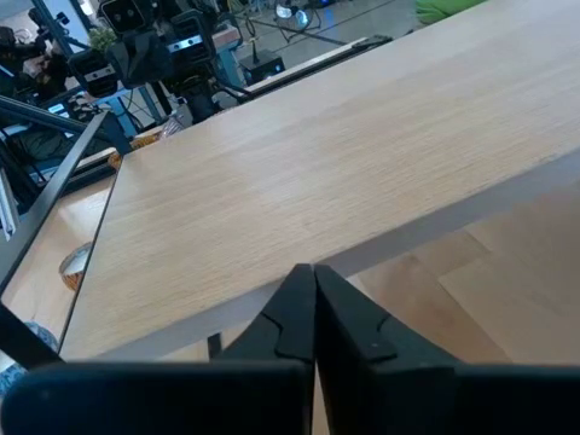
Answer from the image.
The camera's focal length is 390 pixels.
15 in — is the surface at (383, 164) closer than that to the camera?
Yes.
Check which of the surface at (396, 52) and the surface at (87, 230) is farther from the camera. Tell me briefly.
I think the surface at (87, 230).
depth of the surface at (467, 170)
Give it in inches. Tell me briefly.
Roughly 5.5 in.
What's the length of the vector from the surface at (248, 254) to the surface at (87, 230)? Give it in inches. Tell me briefly.
Roughly 19.9 in.
what depth is the surface at (169, 30) at
Give it in inches. Tell me briefly.
20.0 in, roughly.
The surface at (396, 52) to the surface at (383, 164), how far? Give it in inches. Tell me briefly.
About 5.8 in, straight-line.
Please report the distance between the lens and the surface at (250, 274). Give it in inches. Tell me briefly.
Depth: 5.2 in.
Depth estimate for the surface at (248, 254), please. Give it in inches. Tell me briefly.
I'd estimate 5.6 in.
